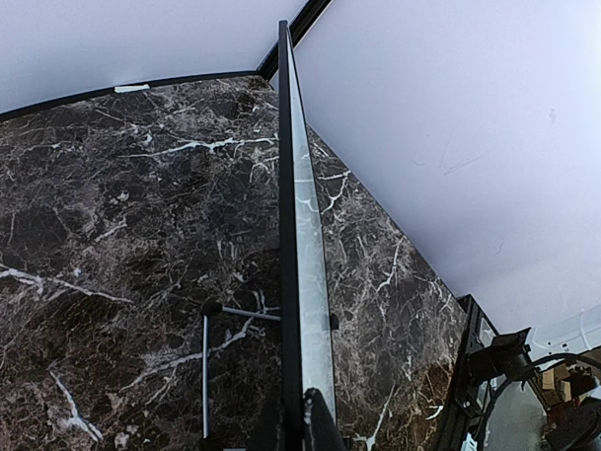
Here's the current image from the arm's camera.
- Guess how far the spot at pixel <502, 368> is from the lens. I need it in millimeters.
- 488 mm
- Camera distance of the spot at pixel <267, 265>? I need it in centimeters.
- 42.3 cm
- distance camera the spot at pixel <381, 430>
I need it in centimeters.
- 37.7 cm
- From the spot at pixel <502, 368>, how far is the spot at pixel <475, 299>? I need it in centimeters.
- 26.7 cm
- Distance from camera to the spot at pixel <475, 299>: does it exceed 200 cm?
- no
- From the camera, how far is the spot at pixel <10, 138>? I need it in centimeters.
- 28.2 cm
